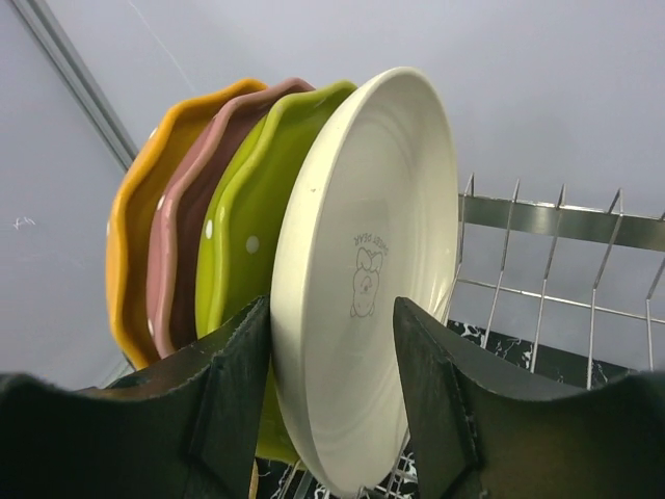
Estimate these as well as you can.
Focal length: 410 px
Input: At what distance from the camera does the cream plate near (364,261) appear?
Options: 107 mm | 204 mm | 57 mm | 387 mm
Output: 204 mm
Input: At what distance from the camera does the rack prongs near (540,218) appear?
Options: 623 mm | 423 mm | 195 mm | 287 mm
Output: 287 mm
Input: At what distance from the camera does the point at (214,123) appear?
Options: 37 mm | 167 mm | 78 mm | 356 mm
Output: 167 mm
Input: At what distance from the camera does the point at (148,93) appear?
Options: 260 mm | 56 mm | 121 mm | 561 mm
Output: 561 mm
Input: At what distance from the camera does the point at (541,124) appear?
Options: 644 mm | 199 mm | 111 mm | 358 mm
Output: 358 mm
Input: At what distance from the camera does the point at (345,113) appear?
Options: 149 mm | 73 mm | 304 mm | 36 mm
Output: 149 mm
